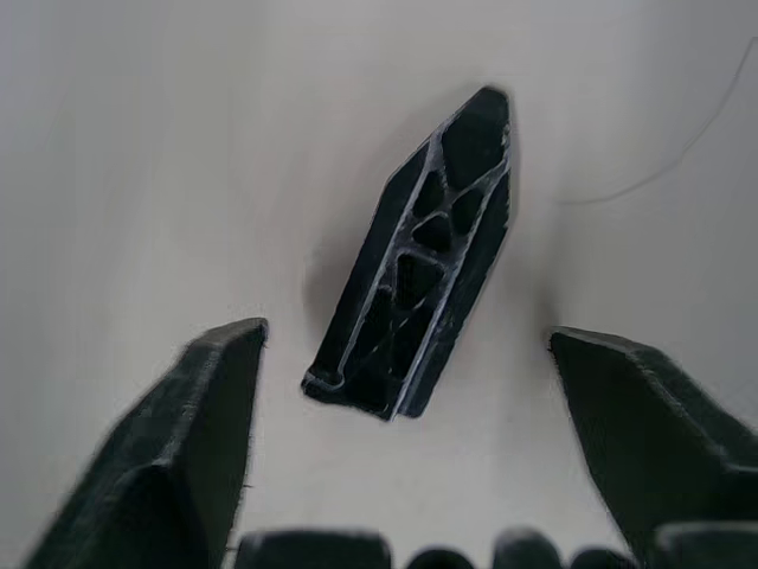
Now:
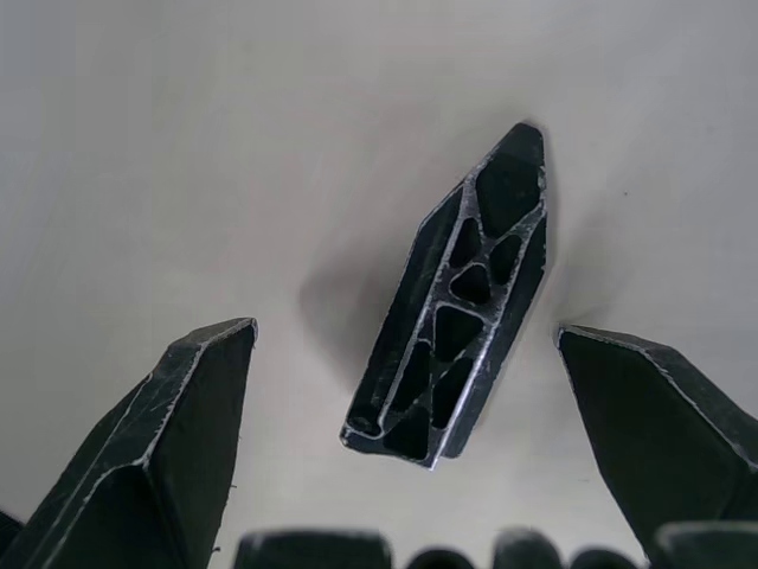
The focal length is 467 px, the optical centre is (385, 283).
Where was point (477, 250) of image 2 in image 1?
moved
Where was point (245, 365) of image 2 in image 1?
on the gripper
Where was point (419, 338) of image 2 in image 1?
moved
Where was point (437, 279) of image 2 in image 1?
moved
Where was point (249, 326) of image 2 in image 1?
on the gripper
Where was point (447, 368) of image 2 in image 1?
moved
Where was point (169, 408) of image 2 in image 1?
on the gripper
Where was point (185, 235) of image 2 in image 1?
out of view
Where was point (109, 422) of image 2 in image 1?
on the gripper
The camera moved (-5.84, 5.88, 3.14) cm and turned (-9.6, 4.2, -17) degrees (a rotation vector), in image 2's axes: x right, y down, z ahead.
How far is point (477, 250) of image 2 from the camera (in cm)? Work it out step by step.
In image 1: it moved, so can't triangulate
Estimated depth ≈ 9.1 cm
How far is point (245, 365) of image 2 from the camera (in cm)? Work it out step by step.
In image 1: it moves with the camera, so can't triangulate
Estimated depth ≈ 9.4 cm
